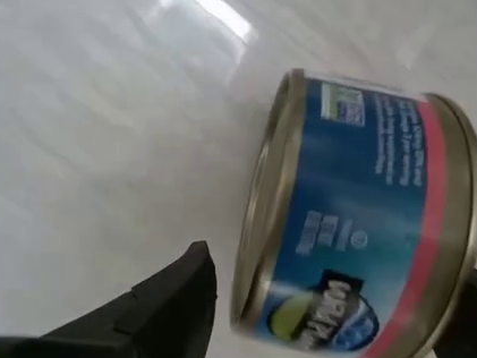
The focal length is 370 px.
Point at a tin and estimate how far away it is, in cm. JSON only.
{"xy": [360, 218], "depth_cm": 7.4}
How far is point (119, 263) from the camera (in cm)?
15.0
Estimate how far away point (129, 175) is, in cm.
14.5
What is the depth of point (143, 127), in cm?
14.2
